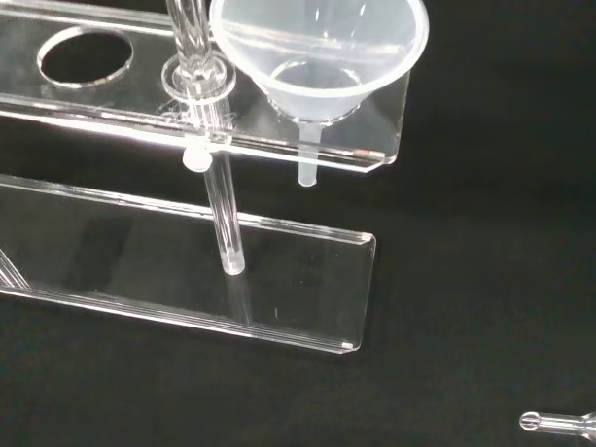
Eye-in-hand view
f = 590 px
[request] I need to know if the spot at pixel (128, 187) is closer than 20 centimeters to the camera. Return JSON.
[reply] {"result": false}
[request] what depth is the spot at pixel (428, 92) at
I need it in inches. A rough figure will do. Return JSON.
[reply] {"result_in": 22}
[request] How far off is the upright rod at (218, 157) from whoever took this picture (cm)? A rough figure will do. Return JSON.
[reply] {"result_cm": 34}
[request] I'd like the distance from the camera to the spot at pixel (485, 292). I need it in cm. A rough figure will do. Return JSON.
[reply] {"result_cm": 43}
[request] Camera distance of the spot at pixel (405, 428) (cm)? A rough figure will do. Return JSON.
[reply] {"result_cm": 37}
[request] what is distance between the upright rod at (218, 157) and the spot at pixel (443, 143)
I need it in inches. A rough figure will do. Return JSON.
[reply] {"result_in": 10}
